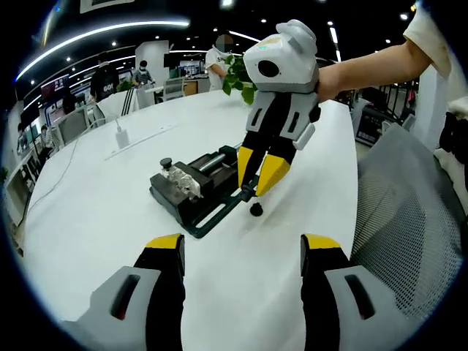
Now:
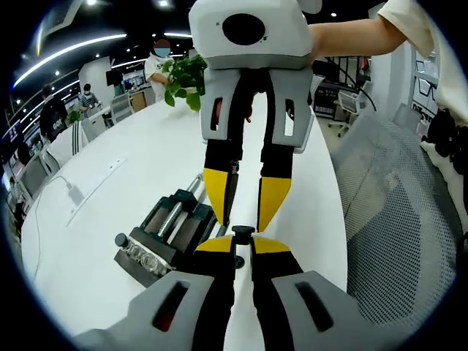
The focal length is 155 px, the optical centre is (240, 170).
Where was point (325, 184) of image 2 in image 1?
[347, 180]
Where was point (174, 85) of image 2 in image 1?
[233, 77]
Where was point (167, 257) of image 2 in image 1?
[201, 182]
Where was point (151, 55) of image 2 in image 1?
[213, 47]
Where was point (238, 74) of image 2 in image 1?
moved
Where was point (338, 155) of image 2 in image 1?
[364, 163]
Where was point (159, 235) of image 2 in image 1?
[199, 170]
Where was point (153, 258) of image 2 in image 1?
[189, 180]
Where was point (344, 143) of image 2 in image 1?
[370, 155]
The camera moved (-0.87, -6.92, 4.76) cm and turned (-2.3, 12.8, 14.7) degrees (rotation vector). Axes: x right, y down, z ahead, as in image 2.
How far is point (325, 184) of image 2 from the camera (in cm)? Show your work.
In image 1: (347, 180)
Lens distortion: too large to triangulate
Depth by eye ≈ 27.4 cm
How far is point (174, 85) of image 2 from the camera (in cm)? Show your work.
In image 1: (233, 77)
Lens distortion: too large to triangulate
Depth by eye ≈ 56.9 cm
